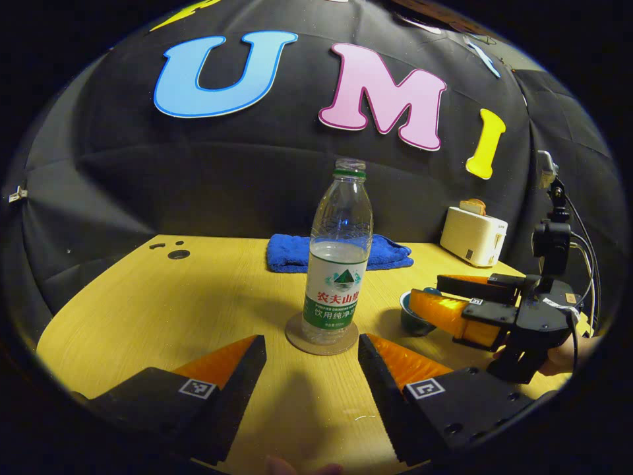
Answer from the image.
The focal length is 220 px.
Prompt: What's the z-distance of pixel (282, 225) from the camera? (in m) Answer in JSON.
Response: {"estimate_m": 0.515}

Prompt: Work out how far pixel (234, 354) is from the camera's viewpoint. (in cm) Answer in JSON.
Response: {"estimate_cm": 11.0}

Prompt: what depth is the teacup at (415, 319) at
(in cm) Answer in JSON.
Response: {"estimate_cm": 23.4}

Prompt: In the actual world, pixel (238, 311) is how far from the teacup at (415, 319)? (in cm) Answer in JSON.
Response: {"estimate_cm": 24.8}

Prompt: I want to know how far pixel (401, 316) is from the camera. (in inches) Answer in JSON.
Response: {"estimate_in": 10.4}

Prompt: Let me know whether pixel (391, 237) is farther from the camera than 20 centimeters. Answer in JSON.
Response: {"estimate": true}

